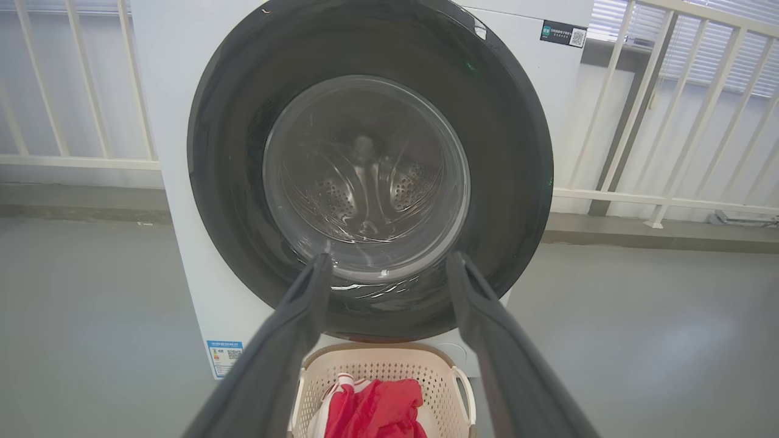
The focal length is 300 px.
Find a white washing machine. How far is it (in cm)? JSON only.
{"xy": [355, 140], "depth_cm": 45.4}
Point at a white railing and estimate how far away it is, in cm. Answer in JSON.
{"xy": [106, 162], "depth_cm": 128.9}
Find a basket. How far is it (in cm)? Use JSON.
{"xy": [404, 361], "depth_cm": 59.0}
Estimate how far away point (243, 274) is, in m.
0.466
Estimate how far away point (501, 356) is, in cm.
6.4
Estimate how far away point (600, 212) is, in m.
1.658
